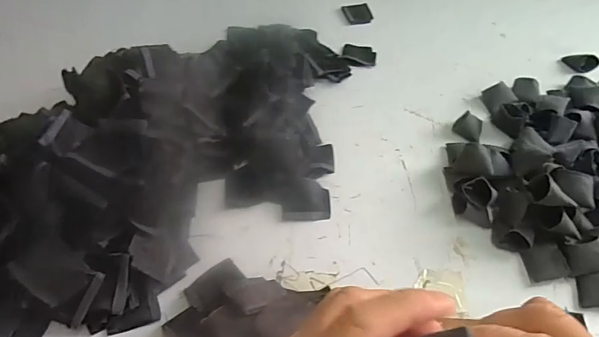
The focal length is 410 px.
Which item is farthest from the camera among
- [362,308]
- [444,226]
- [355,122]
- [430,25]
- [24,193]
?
[430,25]

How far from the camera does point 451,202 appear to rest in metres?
0.475

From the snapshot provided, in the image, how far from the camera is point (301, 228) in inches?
18.12

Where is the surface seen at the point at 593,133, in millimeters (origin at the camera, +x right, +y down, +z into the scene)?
(388, -46, 516)

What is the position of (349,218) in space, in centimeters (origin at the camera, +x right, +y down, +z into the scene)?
(5.9, 5.7, 46.9)

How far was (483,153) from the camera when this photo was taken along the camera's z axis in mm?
465

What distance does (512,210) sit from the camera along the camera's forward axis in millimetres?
431

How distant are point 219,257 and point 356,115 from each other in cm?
26.5

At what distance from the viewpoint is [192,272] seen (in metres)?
0.427

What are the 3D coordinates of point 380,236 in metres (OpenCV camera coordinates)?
(0.091, 0.075, 0.454)

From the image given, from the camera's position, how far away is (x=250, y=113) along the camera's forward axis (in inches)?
19.62

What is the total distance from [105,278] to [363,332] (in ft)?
1.015

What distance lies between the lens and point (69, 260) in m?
0.379

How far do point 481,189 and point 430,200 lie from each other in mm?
61

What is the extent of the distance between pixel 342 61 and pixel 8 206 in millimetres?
454

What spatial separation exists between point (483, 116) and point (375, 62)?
18.4 cm

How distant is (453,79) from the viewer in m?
0.615

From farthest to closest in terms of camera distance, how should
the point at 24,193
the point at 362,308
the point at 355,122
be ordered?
the point at 355,122 > the point at 24,193 > the point at 362,308

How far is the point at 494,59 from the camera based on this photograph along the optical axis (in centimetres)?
64.2

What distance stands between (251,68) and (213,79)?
0.052 meters

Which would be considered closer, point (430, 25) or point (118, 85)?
point (118, 85)

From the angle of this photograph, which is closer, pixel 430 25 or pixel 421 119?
pixel 421 119

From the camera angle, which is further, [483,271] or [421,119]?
[421,119]
